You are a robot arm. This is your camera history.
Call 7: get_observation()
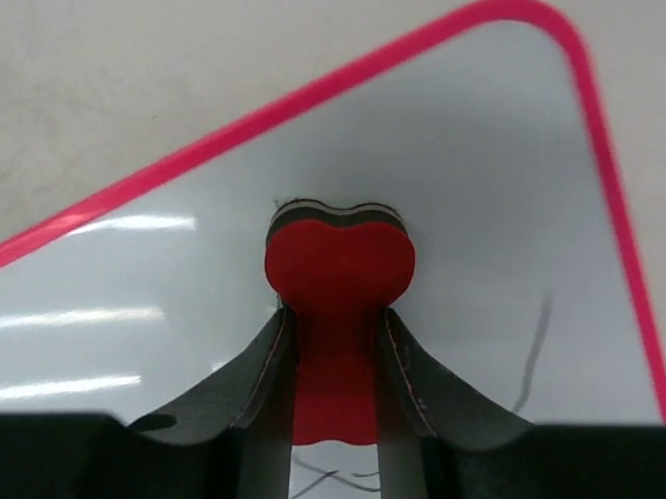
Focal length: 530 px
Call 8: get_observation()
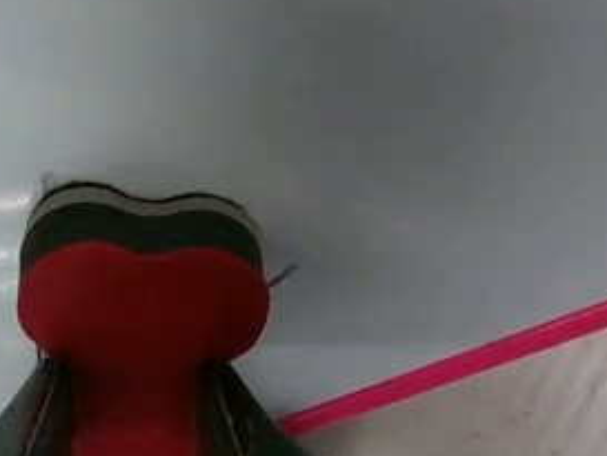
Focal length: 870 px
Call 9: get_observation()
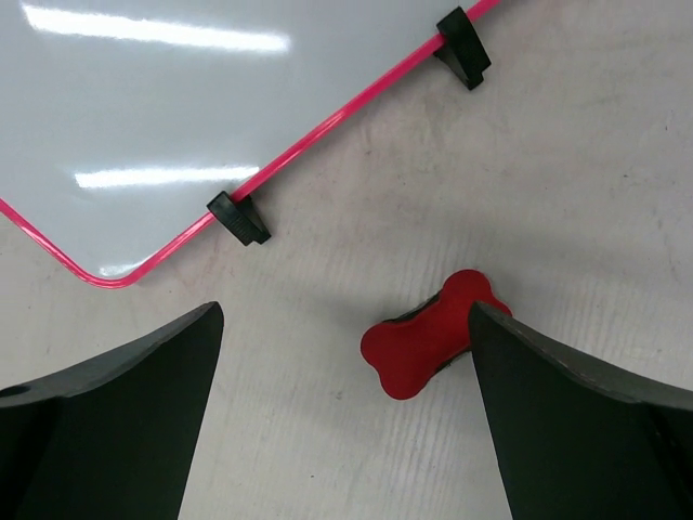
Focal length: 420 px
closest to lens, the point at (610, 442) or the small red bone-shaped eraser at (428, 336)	The point at (610, 442).
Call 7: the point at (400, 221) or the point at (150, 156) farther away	The point at (150, 156).
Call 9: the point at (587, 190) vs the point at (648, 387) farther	The point at (587, 190).
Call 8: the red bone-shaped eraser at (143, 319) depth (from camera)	14cm.
